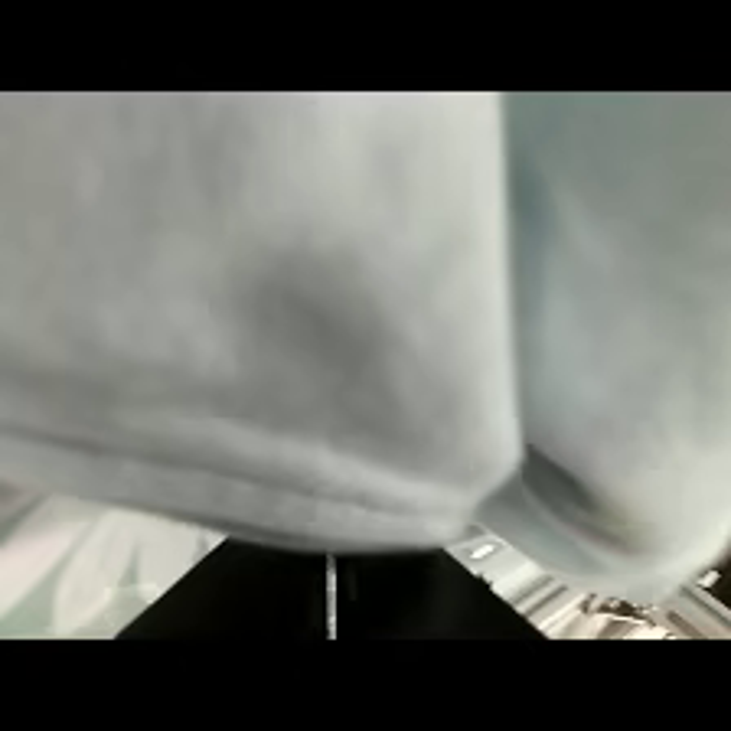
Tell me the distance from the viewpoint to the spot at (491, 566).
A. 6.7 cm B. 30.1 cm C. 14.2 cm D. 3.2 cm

B

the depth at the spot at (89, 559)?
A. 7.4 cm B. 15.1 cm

B

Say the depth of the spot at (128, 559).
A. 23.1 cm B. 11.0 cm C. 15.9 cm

C

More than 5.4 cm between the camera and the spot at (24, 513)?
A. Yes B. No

A

